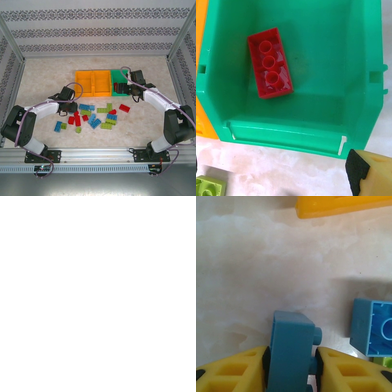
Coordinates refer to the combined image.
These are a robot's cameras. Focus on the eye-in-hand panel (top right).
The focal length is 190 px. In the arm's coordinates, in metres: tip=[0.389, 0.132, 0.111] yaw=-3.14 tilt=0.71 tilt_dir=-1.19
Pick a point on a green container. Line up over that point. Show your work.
Green container: at (283, 132)
Going straight down, the gripper lands at: (293, 146)
Gap right in the picture: about -0.006 m
Gap up in the picture: about 0.012 m
Picture right, in the arm's axes = (cos(yaw), sin(yaw)) = (cos(-3.14), sin(-3.14)) = (-1.000, -0.002)
Picture up, in the arm's axes = (-sin(yaw), cos(yaw)) = (0.002, -1.000)
Move = gap right * picture right + gap up * picture up = -0.006 * (-1.000, -0.002) + 0.012 * (0.002, -1.000) = (0.006, -0.012) m
New position = tip + move = (0.389, 0.132) + (0.006, -0.012) = (0.395, 0.120) m
Distance to move = sqrt(0.006^2 + (-0.012)^2) = 0.013 m
Lined up already (within 0.02 m)? 0.013 < 0.02, so yes
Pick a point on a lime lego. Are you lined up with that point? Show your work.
Lime lego: at (209, 190)
Going straight down, the gripper lands at: (293, 146)
Gap right in the picture: about -0.092 m
Gap up in the picture: about -0.048 m
Picture right, in the arm's axes = (cos(yaw), sin(yaw)) = (cos(-3.14), sin(-3.14)) = (-1.000, -0.002)
Picture up, in the arm's axes = (-sin(yaw), cos(yaw)) = (0.002, -1.000)
Move = gap right * picture right + gap up * picture up = -0.092 * (-1.000, -0.002) + (-0.048) * (0.002, -1.000) = (0.092, 0.048) m
New position = tip + move = (0.389, 0.132) + (0.092, 0.048) = (0.481, 0.180) m
Distance to move = sqrt(0.092^2 + 0.048^2) = 0.104 m
Lined up (within 0.02 m)? 0.104 >= 0.02, so no
